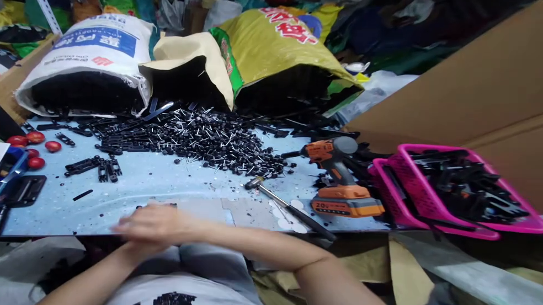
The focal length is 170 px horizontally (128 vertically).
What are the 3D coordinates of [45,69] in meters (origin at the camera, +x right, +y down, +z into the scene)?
(-0.613, -0.346, 0.296)

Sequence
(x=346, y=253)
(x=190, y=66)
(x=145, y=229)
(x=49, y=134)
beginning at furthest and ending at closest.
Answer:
(x=346, y=253)
(x=190, y=66)
(x=49, y=134)
(x=145, y=229)

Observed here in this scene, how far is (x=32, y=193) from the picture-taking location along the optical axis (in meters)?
0.21

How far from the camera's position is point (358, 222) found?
642mm

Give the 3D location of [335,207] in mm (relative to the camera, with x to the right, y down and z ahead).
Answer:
(136, 179, 547)

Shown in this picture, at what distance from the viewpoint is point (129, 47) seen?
21.76 inches

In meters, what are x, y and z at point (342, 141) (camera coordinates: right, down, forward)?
(0.142, -0.031, 0.544)

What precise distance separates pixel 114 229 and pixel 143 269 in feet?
0.84

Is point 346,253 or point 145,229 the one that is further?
point 346,253

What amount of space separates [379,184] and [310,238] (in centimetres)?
41.4

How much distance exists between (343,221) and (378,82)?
3.457ft

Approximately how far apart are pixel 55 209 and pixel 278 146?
74.7 centimetres

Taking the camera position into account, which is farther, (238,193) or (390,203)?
(390,203)

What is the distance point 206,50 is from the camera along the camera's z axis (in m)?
0.51

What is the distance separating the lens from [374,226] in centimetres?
65.8

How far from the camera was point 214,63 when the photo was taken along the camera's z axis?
0.57 meters

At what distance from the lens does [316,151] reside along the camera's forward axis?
581 millimetres

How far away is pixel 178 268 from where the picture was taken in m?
0.35

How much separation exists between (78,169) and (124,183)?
14.8 cm

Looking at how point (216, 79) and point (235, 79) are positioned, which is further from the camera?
point (235, 79)

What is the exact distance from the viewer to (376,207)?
1.799ft

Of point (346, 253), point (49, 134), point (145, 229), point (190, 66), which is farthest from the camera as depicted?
point (346, 253)

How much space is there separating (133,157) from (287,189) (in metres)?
0.49
